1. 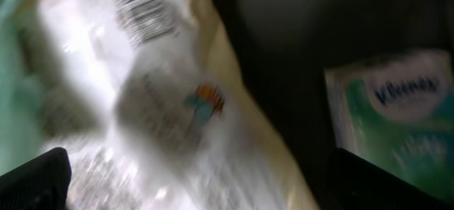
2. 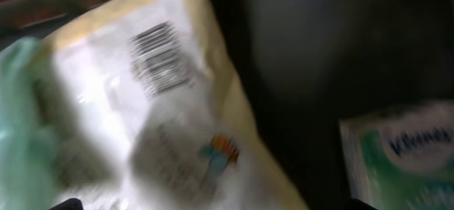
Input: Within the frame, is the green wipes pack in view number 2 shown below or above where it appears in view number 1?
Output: below
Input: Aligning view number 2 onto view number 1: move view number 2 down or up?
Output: up
